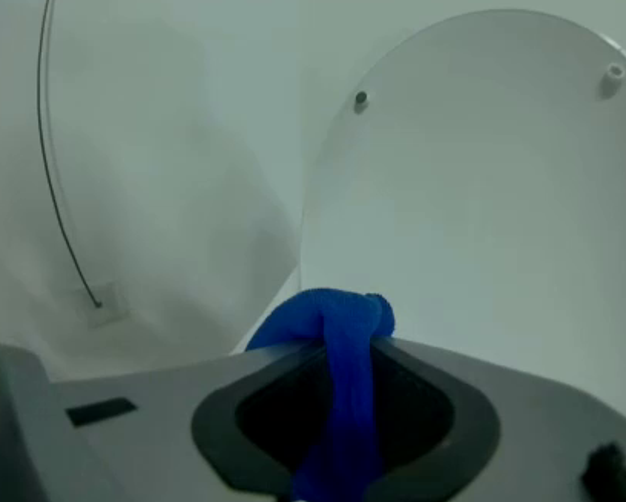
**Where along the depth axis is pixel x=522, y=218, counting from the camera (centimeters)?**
Roughly 13.2 centimetres

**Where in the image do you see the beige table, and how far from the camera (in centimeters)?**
No beige table in this image

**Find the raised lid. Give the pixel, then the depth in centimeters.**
x=514, y=217, 13.7 centimetres

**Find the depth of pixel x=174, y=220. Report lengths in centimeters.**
Roughly 52.5 centimetres

